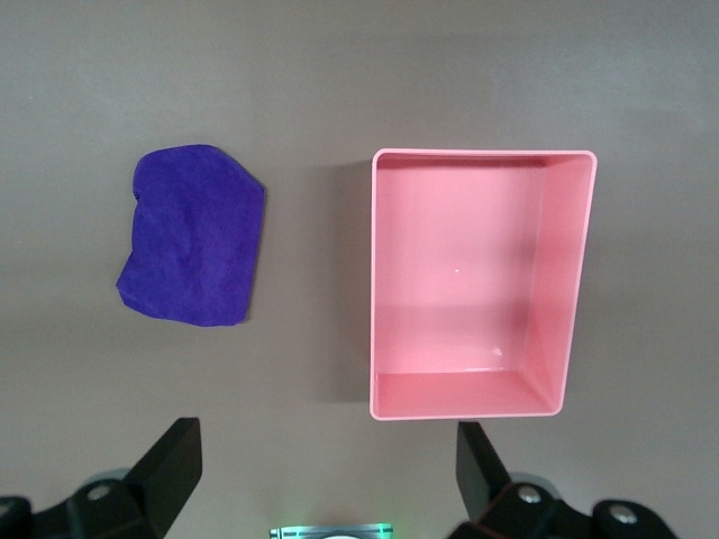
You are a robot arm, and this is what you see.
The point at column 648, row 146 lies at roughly 561 mm from the camera.
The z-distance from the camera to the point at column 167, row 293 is 577 mm.
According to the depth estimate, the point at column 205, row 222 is 557 mm from the camera.
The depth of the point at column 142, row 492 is 112 mm.
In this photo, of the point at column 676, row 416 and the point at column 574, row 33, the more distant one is the point at column 676, row 416.
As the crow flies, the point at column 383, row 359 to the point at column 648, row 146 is 453 mm.
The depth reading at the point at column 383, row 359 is 624 mm.
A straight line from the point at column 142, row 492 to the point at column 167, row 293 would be 507 mm long.
